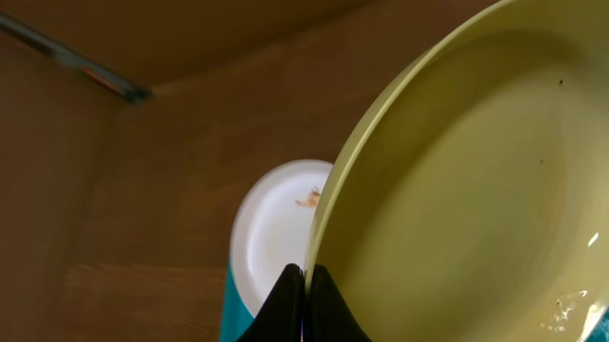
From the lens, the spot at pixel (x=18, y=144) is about 605 mm away.
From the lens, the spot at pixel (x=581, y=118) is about 117 mm away.
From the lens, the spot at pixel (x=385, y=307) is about 112 mm away.
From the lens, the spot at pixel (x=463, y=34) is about 88 mm away.
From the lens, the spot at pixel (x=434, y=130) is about 100 mm away.
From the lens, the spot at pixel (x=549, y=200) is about 122 mm away.
